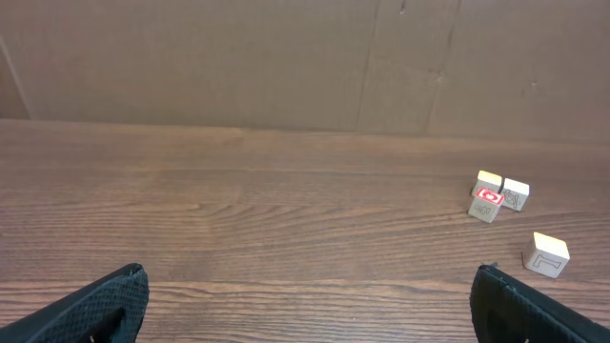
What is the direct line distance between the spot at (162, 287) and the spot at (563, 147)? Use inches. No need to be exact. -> 30 inches
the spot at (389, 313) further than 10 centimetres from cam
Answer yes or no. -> yes
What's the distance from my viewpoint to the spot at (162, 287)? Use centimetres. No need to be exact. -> 28 centimetres
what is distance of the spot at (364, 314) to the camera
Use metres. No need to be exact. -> 0.27 metres
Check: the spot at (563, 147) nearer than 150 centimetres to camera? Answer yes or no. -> yes
